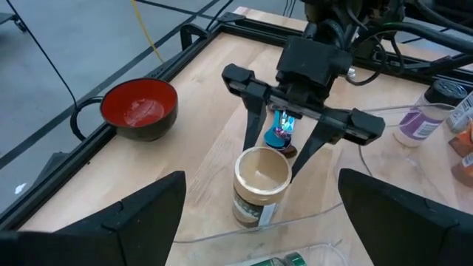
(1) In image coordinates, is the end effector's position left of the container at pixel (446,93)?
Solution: Yes
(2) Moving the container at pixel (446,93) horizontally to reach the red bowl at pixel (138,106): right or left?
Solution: Left
